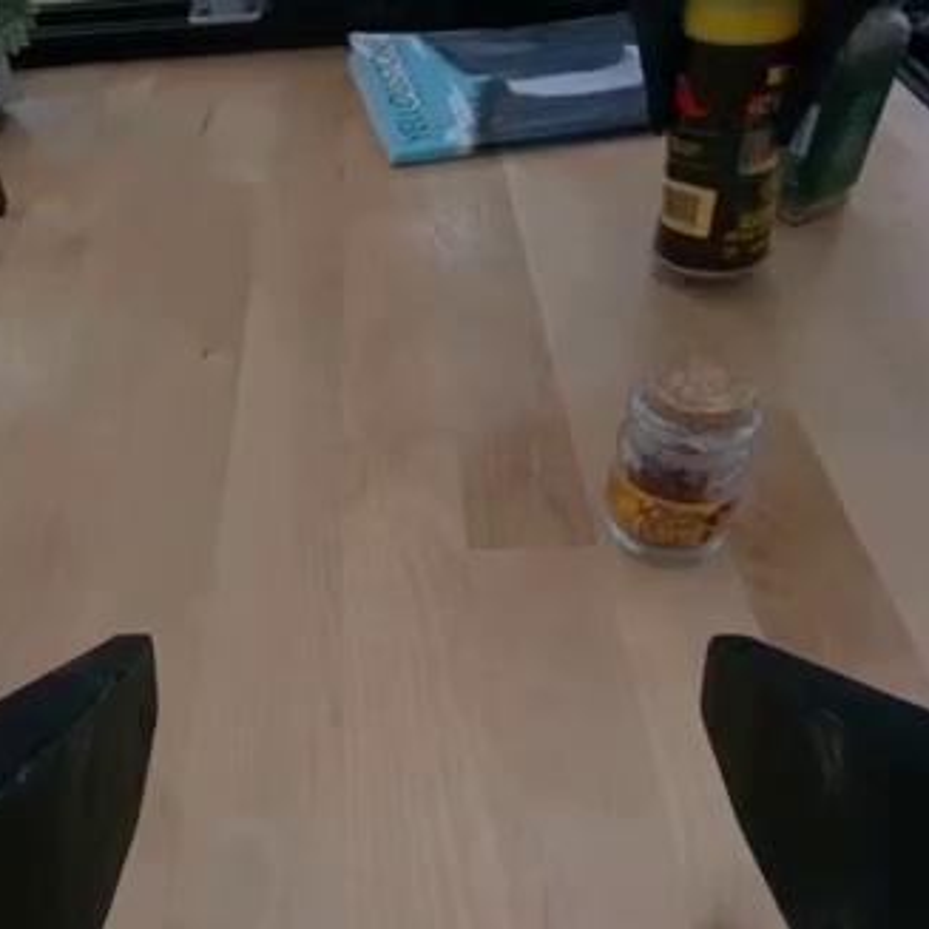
Q: will need to grip the small cork-topped jar at (688, 438), how wide is it
Report lengths in cm. Leave out the unit.
A: 3.9
Q: What's the physical length of the small cork-topped jar at (688, 438) (cm)? Leave out the unit.
A: 6.2
Q: Hey, which is nearer the camera, the blue booklet or the small cork-topped jar at (688, 438)?
A: small cork-topped jar
Q: How far apart, point to point, are the blue booklet at (467, 89) and the green-lidded jar at (828, 151) (cm)? Leave out the unit.
A: 21.4
